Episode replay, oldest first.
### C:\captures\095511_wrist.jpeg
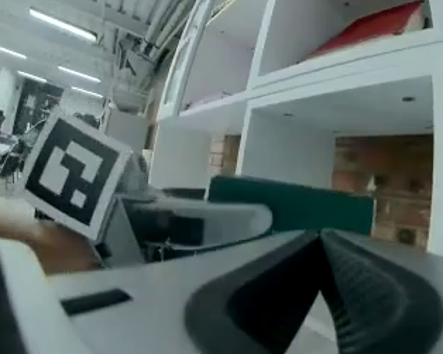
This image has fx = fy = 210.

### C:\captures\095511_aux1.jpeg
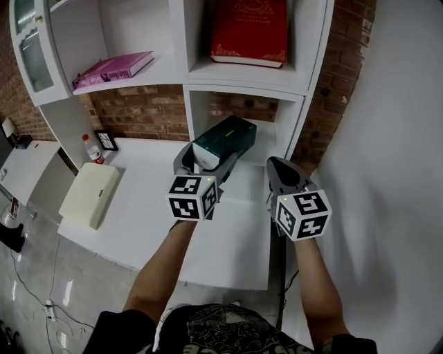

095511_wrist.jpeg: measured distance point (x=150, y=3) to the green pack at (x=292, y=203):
130.7 inches.
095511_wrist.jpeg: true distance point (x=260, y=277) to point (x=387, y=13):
18.7 inches.
